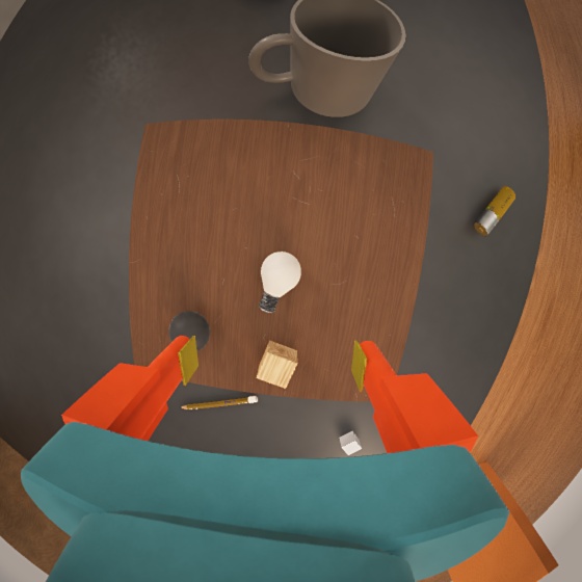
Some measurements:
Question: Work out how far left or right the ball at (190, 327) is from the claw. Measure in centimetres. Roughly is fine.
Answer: Left: 8 cm.

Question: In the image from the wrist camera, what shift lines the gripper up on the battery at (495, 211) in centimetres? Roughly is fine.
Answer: Right: 24 cm / up: 11 cm.

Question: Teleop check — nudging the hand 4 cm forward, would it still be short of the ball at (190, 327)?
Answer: Yes.

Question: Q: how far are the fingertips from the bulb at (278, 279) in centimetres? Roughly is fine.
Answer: Around 9 cm.

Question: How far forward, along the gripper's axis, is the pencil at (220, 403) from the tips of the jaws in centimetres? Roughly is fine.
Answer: Around 11 cm.

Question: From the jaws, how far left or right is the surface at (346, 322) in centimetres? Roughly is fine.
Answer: Right: 7 cm.

